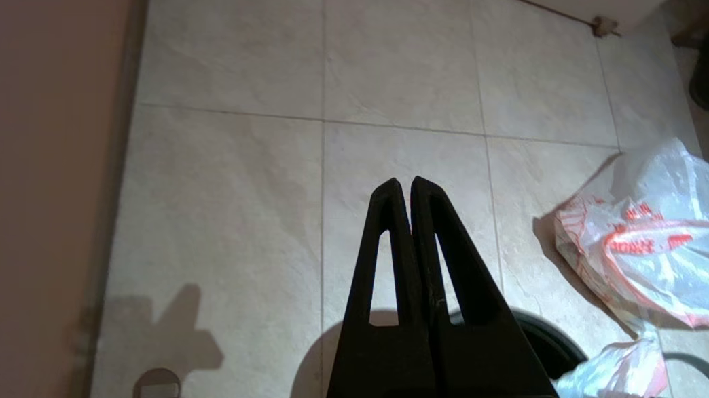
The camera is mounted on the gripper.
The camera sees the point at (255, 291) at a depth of 665 millimeters.
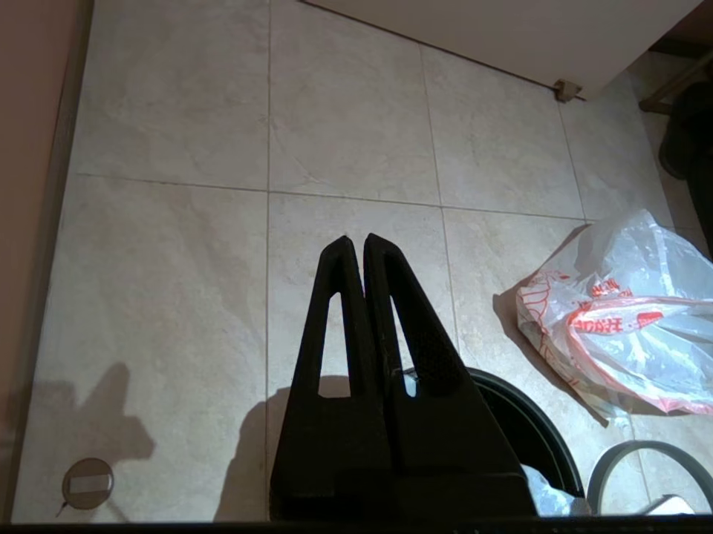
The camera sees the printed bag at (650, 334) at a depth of 732 millimeters.
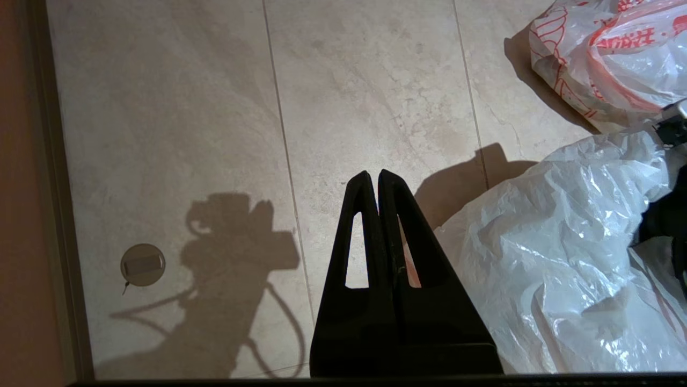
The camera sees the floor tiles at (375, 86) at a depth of 552 millimeters.
